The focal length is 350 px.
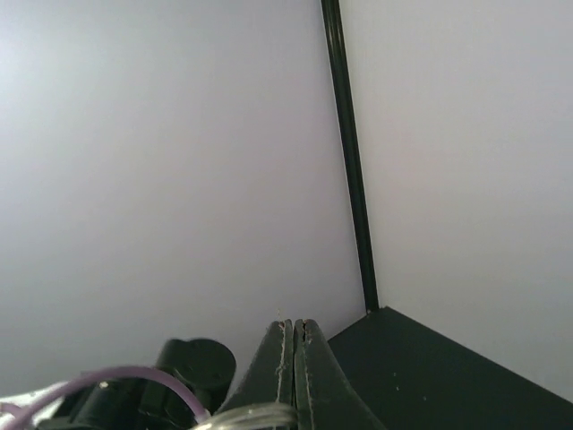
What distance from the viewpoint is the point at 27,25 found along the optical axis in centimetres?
54.6

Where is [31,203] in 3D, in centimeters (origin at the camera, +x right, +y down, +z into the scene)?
(-42.8, -2.1, 59.1)

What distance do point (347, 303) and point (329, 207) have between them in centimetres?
30.9

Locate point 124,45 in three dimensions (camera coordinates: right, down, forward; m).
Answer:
(-0.282, -0.303, 0.616)

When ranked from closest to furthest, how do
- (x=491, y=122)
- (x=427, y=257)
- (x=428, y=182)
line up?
(x=491, y=122) → (x=428, y=182) → (x=427, y=257)

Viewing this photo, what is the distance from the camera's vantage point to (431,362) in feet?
2.660

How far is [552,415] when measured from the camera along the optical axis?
2.111ft

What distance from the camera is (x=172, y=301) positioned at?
749 millimetres

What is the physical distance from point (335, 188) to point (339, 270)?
0.781 feet

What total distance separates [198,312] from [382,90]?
64.3cm

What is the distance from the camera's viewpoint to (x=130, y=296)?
701 mm

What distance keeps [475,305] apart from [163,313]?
67.7 cm

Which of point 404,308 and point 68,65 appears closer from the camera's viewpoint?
point 68,65

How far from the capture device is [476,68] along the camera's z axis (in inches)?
23.20

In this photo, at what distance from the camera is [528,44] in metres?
0.518

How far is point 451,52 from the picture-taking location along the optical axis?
2.023ft

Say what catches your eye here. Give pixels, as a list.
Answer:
- clear wire (260, 416)

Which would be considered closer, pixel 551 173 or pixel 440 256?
pixel 551 173
